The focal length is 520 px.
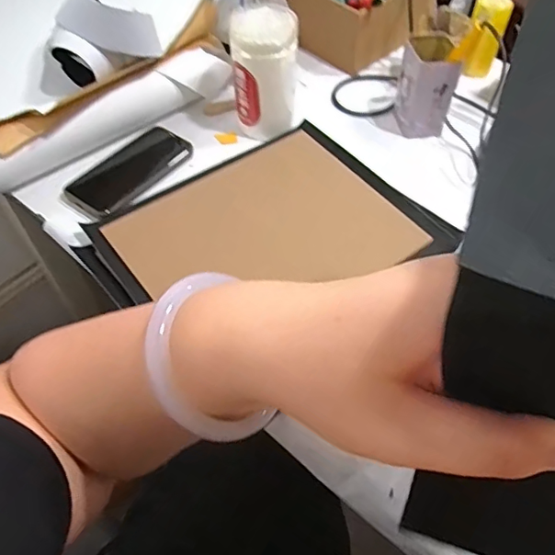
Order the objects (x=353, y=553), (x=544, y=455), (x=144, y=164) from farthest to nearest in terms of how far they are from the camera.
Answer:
(x=144, y=164) → (x=353, y=553) → (x=544, y=455)

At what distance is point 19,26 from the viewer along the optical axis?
781 millimetres

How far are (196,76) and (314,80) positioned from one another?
0.196 meters

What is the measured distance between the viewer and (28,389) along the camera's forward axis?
12.86 inches

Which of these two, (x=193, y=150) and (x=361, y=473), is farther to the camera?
(x=193, y=150)

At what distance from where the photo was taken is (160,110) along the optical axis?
0.738 meters

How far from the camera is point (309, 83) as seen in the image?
82.6 centimetres

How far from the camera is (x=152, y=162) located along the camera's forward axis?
809 millimetres

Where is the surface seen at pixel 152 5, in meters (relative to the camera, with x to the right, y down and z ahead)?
(-0.206, -0.452, 0.906)

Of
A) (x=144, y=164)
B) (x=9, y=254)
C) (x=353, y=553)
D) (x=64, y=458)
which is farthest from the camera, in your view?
(x=9, y=254)

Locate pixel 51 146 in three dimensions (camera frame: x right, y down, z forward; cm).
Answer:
(-27.6, -16.0, 66.8)

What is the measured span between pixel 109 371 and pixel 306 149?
1.563ft

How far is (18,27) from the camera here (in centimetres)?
78.2

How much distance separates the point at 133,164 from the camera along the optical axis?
79.5 cm

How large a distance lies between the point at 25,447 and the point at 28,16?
0.711 m

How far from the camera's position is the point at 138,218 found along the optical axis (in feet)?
2.100

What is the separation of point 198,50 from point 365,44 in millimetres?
252

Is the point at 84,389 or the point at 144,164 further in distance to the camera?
the point at 144,164

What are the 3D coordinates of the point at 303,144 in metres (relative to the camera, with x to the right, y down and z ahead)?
(0.037, -0.181, 0.723)

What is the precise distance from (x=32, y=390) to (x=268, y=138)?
490 mm

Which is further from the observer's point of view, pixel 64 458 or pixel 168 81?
pixel 168 81

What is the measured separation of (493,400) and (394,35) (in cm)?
79.4

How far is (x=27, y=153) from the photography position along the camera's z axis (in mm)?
651
